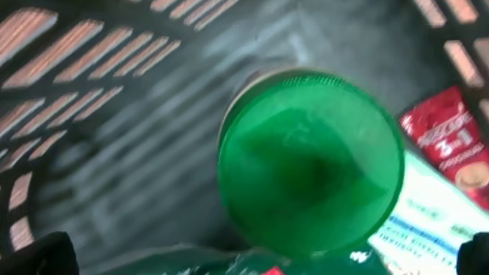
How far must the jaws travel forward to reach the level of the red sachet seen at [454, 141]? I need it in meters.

0.119 meters

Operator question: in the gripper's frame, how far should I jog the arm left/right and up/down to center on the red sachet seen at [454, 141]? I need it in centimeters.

Right 9.8 centimeters, down 3.8 centimeters

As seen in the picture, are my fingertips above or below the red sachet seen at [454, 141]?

Below

